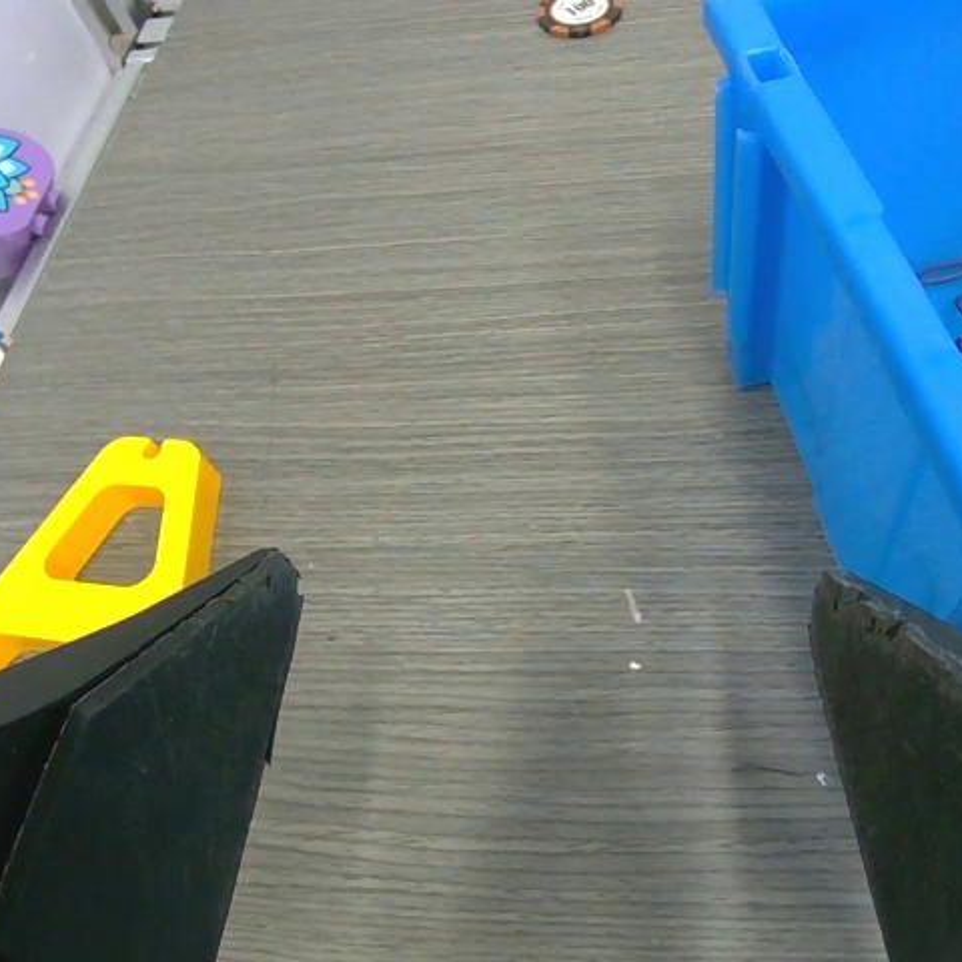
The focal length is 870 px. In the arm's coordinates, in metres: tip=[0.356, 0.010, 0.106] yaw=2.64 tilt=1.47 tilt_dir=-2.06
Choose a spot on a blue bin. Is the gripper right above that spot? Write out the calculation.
Blue bin: at (940, 125)
Spot straight below the gripper: (604, 753)
Offset right in the picture: about 0.105 m
Offset up in the picture: about 0.150 m
Picture right, in the arm's axes = (cos(yaw), sin(yaw)) = (cos(2.64), sin(2.64)) = (-0.877, 0.481)
Picture up, in the arm's axes = (-sin(yaw), cos(yaw)) = (-0.481, -0.877)
Move = offset right * picture right + offset up * picture up = 0.105 * (-0.877, 0.481) + 0.150 * (-0.481, -0.877) = (-0.164, -0.081) m
Target = tip + move = (0.356, 0.010) + (-0.164, -0.081) = (0.192, -0.071) m
Length of the move = sqrt((-0.164)^2 + (-0.081)^2) = 0.183 m
Lined up (within 0.02 m)? 0.183 >= 0.02, so no
